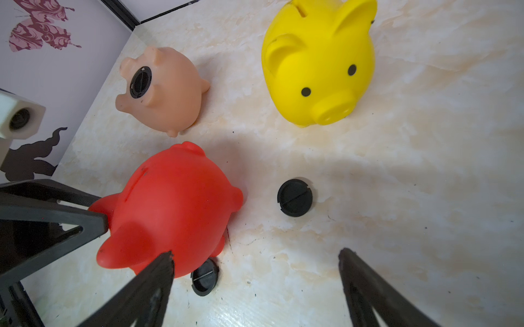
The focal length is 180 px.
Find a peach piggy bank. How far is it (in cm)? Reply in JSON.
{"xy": [161, 98], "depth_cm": 23.7}
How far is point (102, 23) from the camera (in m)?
0.595
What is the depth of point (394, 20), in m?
0.228
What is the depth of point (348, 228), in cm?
17.3
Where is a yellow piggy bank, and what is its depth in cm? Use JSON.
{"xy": [317, 47], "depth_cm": 14.1}
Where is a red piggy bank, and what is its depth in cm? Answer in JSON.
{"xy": [177, 201], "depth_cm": 14.8}
